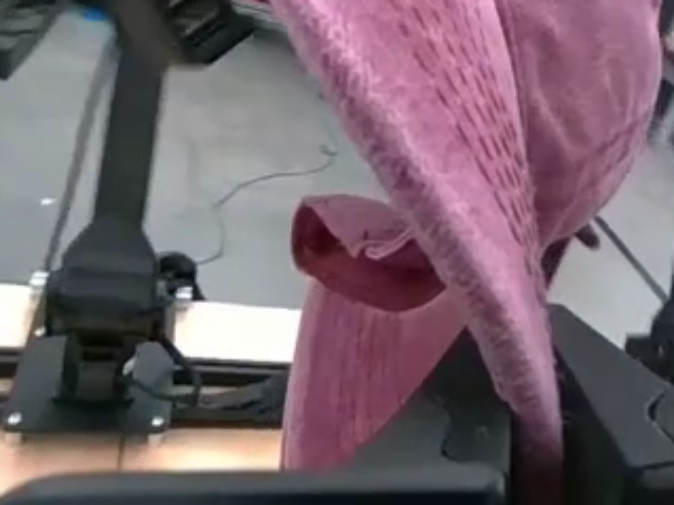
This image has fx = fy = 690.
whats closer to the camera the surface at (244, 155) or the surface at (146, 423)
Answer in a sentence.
Checking the surface at (244, 155) against the surface at (146, 423), the one with less depth is the surface at (146, 423).
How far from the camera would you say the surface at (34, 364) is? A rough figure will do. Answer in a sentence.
The range from the camera to the surface at (34, 364) is 65 cm.
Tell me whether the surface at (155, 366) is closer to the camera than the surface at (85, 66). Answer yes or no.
Yes
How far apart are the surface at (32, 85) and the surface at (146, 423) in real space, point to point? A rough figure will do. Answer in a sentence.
The vector from the surface at (32, 85) to the surface at (146, 423) has a length of 295 cm.
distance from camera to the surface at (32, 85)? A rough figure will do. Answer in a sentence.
From where the picture was taken, the surface at (32, 85) is about 322 cm away.
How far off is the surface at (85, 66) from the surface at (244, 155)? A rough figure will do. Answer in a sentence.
The estimated distance from the surface at (85, 66) to the surface at (244, 155) is 95 cm.
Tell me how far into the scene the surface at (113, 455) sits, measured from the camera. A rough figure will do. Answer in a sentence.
By my estimate, the surface at (113, 455) is 63 cm from the camera.
